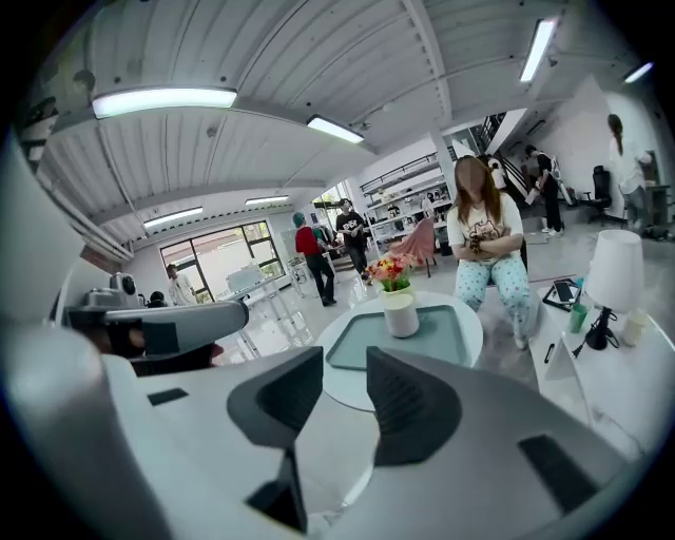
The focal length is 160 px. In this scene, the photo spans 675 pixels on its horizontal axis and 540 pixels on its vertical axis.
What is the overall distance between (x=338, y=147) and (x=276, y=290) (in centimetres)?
307.5

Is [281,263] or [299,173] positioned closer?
[299,173]

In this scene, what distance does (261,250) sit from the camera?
4.911m

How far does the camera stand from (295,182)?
3.787 metres

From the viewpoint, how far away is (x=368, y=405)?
0.240 m

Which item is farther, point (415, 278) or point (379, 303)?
point (415, 278)

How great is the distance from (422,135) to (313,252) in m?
3.496

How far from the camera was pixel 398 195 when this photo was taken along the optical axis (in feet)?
10.631

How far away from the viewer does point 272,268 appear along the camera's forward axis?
5150 millimetres

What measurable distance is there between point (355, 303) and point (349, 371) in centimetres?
207.9

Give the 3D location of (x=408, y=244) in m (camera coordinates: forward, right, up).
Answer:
(2.227, 0.956, 0.360)

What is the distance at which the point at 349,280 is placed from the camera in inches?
143.61

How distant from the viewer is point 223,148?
1668 millimetres

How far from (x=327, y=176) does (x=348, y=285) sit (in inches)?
128.26

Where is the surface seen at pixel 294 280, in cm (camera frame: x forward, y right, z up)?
(340.3, -106.0, -24.8)

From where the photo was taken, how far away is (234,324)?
0.343 feet

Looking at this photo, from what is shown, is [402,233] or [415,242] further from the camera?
[402,233]

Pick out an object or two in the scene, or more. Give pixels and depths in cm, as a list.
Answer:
- cup (402, 315): 36.5 cm
